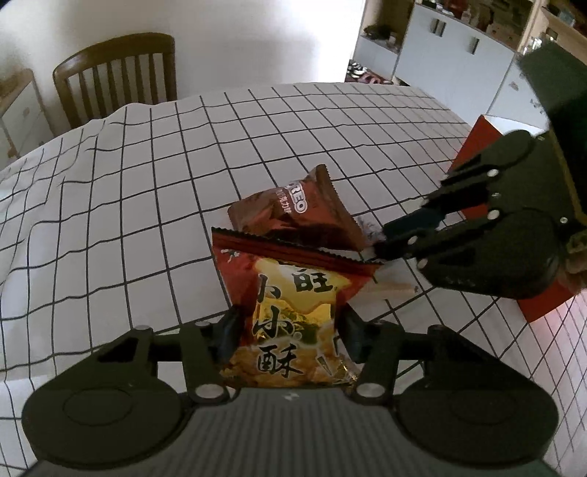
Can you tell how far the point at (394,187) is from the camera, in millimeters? About 286 mm.
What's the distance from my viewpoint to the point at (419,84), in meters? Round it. About 1.88 m.
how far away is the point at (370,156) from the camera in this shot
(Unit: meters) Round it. About 0.31 m.
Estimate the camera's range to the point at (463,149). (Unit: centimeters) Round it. About 25 cm.
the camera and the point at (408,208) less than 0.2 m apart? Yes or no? No.
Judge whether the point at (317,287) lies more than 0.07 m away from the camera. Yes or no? Yes.
